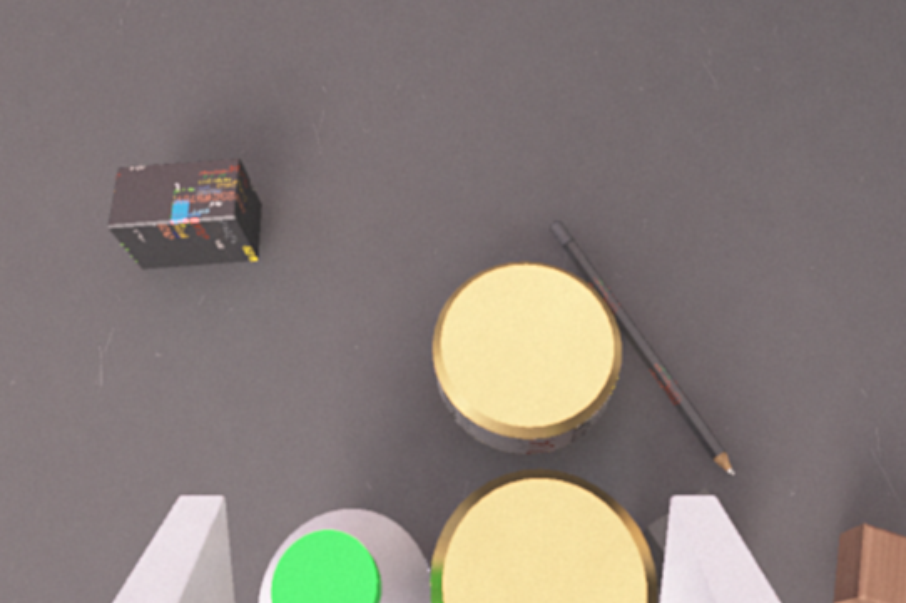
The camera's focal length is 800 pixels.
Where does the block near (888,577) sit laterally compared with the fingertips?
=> right by 6.7 inches
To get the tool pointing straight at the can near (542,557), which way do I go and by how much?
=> right by 1.0 inches, down by 3.3 inches
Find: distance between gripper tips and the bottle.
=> 5.0 inches
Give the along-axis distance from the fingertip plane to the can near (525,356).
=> 8.9 inches
